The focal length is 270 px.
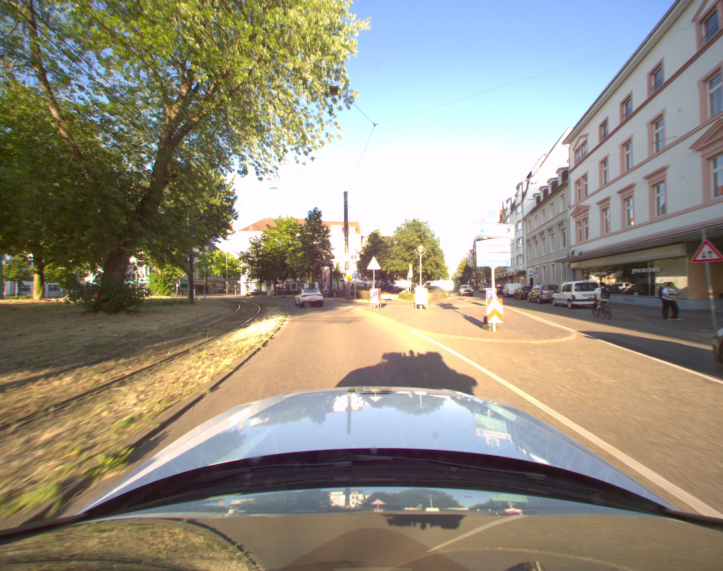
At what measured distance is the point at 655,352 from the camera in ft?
19.8

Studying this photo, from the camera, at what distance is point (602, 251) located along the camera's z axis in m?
19.0

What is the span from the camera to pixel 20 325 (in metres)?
9.38

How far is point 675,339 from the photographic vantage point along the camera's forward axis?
7.56m

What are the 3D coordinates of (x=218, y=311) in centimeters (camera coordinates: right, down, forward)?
(-982, 183, 1800)

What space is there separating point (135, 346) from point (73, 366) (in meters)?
1.97

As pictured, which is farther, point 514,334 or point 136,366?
point 514,334

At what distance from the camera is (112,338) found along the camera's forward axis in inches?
321

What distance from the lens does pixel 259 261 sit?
5200cm

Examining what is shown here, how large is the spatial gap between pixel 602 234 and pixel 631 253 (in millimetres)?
4383

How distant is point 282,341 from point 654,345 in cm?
980

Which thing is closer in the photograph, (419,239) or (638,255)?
(638,255)

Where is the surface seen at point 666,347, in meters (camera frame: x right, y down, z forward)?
(7.28, 1.53, 6.56)

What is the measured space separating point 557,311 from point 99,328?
70.1 feet

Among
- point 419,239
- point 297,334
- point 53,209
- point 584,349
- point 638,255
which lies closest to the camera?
point 584,349

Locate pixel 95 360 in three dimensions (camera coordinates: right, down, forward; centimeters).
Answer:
(-614, 173, 613)

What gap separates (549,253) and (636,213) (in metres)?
15.9

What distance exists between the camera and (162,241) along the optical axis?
39.9 ft

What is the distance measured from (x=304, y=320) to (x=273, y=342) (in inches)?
205

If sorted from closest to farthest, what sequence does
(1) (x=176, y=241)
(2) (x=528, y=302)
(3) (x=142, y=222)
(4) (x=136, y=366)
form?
(4) (x=136, y=366) < (3) (x=142, y=222) < (1) (x=176, y=241) < (2) (x=528, y=302)

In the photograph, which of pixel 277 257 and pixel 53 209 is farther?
pixel 277 257

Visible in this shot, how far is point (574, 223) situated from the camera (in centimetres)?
2645

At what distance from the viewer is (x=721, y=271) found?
1345 centimetres
